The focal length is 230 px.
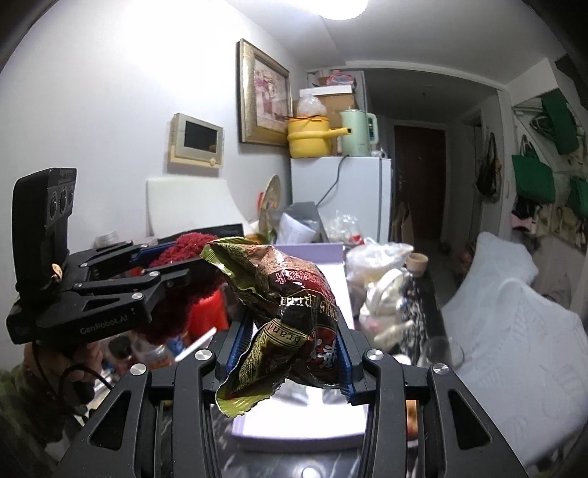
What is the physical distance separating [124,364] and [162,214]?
15.52 inches

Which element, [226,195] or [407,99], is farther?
[407,99]

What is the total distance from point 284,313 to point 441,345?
0.41 metres

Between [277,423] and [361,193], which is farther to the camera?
[361,193]

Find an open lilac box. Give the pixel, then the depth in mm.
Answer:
(311, 434), 288 mm

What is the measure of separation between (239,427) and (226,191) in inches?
28.75

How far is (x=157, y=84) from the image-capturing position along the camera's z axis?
43.5 centimetres

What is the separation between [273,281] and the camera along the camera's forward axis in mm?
87

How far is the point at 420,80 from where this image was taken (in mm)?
1318

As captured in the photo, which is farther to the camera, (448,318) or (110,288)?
(448,318)

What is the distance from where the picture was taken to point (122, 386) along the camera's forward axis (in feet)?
0.17

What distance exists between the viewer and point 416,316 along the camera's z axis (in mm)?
570

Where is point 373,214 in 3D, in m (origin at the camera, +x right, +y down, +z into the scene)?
(0.417, -0.178, 1.055)

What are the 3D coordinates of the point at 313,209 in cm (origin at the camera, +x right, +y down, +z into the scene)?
(7.6, -13.1, 70.0)

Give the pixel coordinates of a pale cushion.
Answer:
(513, 331)

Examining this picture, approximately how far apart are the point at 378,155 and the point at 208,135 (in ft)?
2.68

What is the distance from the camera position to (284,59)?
1035mm

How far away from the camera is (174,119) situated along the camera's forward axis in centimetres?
52.6

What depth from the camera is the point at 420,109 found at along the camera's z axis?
7.378ft
